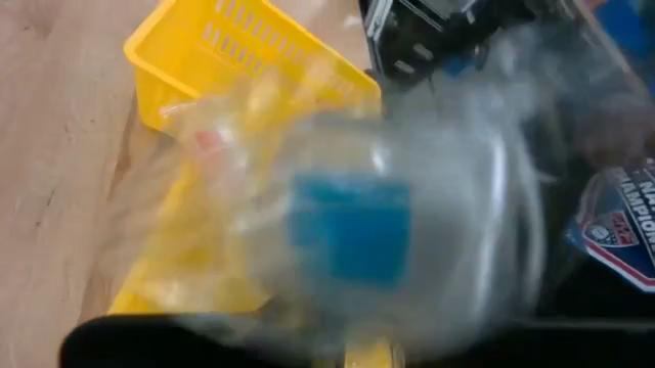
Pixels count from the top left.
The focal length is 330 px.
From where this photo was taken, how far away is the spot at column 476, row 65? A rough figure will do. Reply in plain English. The depth of the spot at column 476, row 65 is 62 cm.
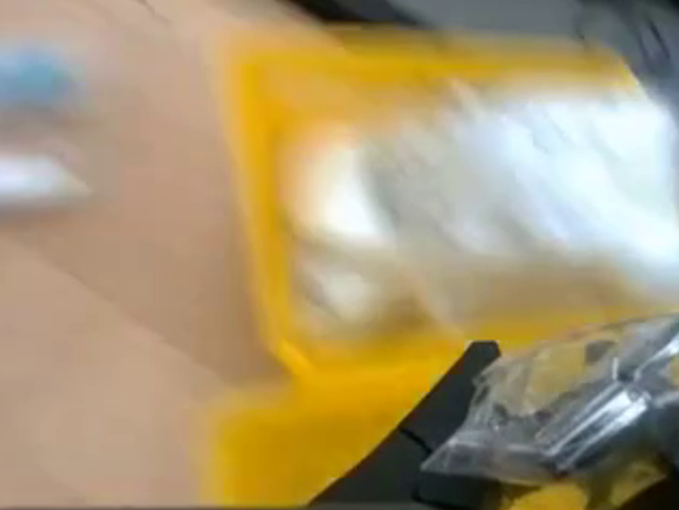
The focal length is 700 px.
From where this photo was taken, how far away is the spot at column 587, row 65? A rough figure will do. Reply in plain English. The depth of the spot at column 587, row 65 is 25 cm.
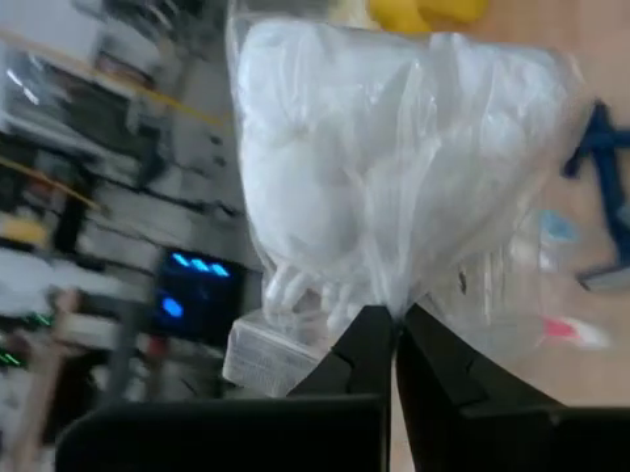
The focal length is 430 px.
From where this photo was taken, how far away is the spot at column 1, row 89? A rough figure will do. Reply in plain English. The depth of the spot at column 1, row 89 is 340 cm.
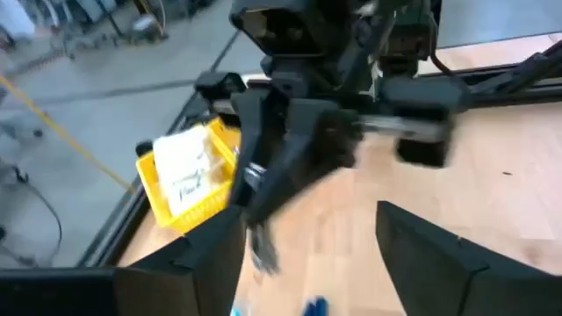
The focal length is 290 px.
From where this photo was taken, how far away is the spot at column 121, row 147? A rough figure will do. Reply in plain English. The depth of the spot at column 121, row 147 is 218 cm.
